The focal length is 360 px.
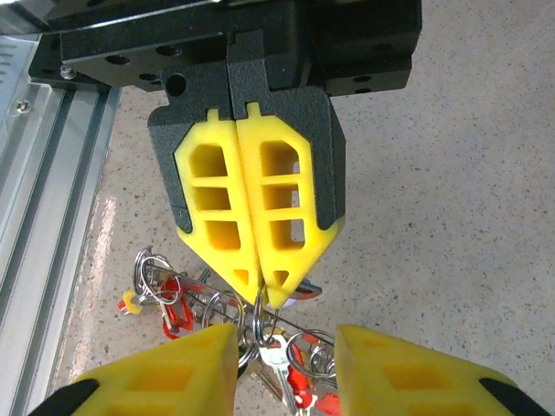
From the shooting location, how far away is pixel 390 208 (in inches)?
13.25

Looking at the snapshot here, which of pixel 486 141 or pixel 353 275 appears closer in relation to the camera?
pixel 353 275

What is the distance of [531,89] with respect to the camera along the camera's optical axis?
0.441 m

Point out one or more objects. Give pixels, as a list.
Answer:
- keyring [211,301]

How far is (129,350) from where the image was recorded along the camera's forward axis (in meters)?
0.254

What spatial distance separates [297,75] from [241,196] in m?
0.037

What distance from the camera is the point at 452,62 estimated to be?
1.438 feet

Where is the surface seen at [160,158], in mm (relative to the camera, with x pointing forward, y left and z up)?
(106, 35, 15)

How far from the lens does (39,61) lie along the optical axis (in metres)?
0.332

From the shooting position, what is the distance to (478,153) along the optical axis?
383 millimetres

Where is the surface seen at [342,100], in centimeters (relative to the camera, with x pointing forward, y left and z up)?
(38.5, -7.0, 11.6)

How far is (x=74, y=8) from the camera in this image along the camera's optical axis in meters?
0.099

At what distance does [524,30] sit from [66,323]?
640 millimetres

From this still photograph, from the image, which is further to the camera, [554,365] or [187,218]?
[554,365]

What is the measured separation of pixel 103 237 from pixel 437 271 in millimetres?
285

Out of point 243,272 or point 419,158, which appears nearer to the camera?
point 243,272

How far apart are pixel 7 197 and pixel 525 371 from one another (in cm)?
44.5

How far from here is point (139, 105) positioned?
1.119 ft
